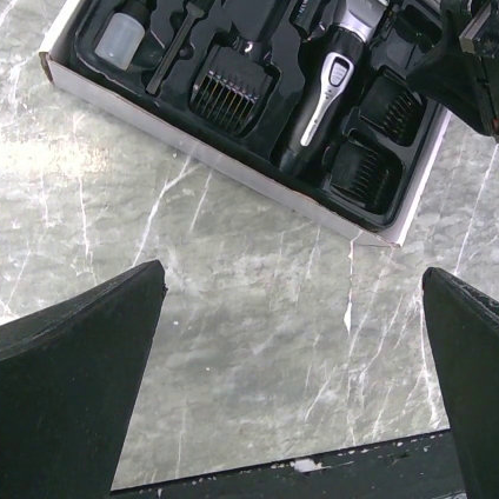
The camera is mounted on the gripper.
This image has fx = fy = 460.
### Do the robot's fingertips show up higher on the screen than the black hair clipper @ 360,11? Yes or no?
No.

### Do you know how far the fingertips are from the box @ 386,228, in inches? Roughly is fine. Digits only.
9

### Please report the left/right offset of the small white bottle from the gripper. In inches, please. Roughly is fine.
left: 4

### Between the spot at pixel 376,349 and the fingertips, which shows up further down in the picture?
The spot at pixel 376,349.

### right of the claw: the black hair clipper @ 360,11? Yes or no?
Yes.

